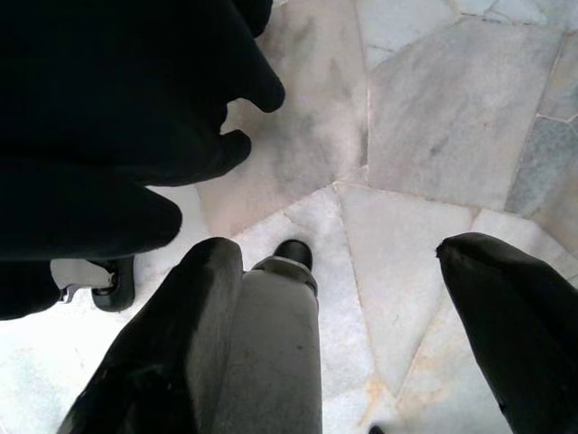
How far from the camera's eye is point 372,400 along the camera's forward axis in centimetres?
62.1

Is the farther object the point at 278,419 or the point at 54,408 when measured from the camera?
the point at 54,408

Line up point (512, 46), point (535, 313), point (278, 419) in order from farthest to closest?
1. point (512, 46)
2. point (278, 419)
3. point (535, 313)

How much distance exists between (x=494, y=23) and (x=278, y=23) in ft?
1.127

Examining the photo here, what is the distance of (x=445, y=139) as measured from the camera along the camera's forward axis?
587mm

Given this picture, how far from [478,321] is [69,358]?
750mm

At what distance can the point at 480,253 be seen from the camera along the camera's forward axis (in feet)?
0.271

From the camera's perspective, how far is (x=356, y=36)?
58.6 cm

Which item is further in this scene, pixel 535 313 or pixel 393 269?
pixel 393 269

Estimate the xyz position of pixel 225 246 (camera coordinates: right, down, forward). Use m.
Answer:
(-0.016, 0.009, 0.095)

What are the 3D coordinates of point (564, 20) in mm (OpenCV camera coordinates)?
(436, -300, 574)

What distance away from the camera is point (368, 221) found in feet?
1.967

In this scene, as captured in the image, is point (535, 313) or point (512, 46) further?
point (512, 46)

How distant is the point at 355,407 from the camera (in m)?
0.625

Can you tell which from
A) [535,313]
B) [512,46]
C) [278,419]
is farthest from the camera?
[512,46]

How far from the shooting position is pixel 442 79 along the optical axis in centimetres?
58.3

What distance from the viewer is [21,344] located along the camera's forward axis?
0.649 m

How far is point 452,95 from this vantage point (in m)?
0.583

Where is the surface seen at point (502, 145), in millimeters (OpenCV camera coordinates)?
(346, -106, 585)

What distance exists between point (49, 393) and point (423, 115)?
81.7cm

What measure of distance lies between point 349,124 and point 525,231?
0.339m

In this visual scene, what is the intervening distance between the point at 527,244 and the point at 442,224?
146 mm

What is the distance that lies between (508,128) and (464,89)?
0.096 metres
